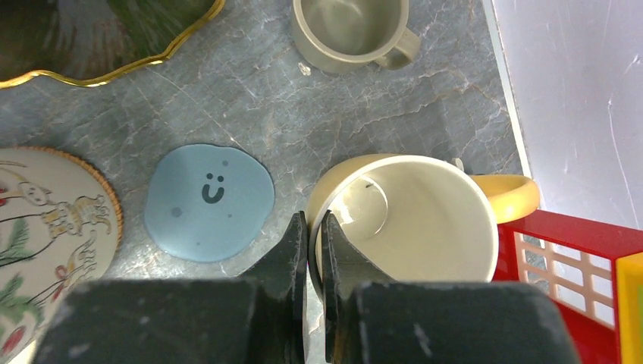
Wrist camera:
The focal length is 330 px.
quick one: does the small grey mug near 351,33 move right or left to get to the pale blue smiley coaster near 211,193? left
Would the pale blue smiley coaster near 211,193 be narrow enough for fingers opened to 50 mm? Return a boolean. false
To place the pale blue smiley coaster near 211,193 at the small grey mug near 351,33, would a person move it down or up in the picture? up
